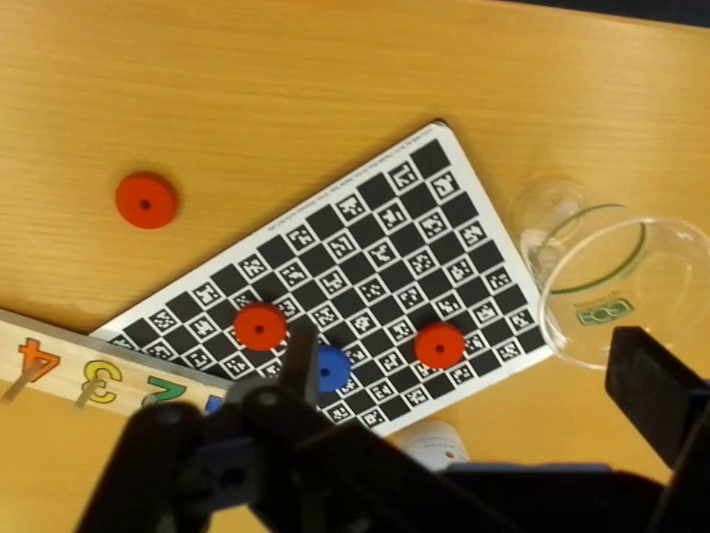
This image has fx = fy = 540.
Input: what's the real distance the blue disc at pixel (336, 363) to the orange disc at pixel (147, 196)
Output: A straight line from the blue disc at pixel (336, 363) to the orange disc at pixel (147, 196) would be 6.8 inches long.
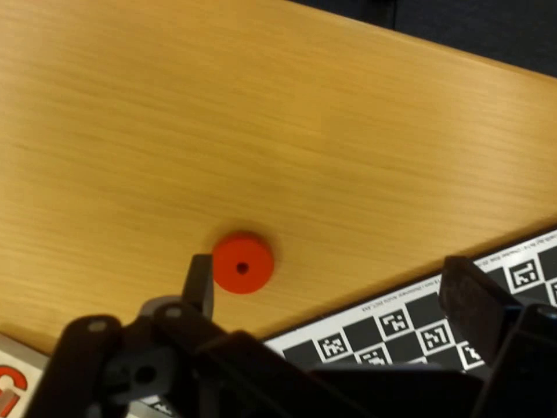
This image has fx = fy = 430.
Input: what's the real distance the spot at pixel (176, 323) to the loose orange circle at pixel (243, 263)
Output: A straight line from the spot at pixel (176, 323) to the loose orange circle at pixel (243, 263) would be 5.4 inches long.
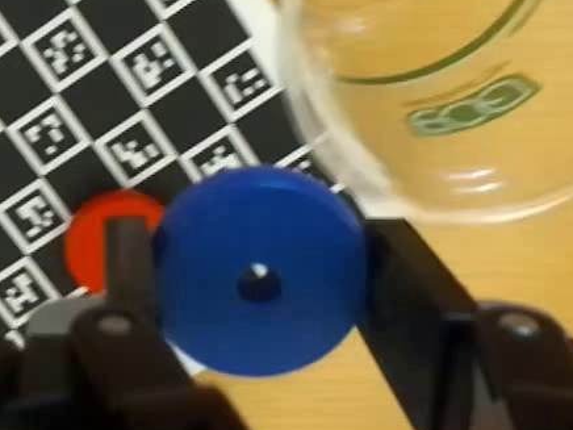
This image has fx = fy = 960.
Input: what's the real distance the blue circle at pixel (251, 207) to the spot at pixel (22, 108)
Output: A straight line from the blue circle at pixel (251, 207) to the spot at pixel (22, 108) would be 6.1 inches long.
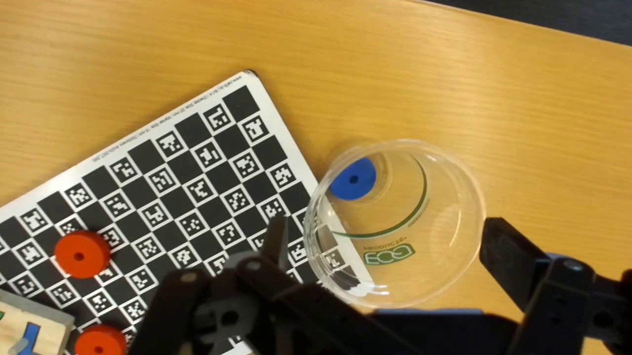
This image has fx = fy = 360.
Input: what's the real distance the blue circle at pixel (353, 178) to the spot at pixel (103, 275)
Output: A straight line from the blue circle at pixel (353, 178) to the spot at pixel (103, 275) would be 8.2 inches long.
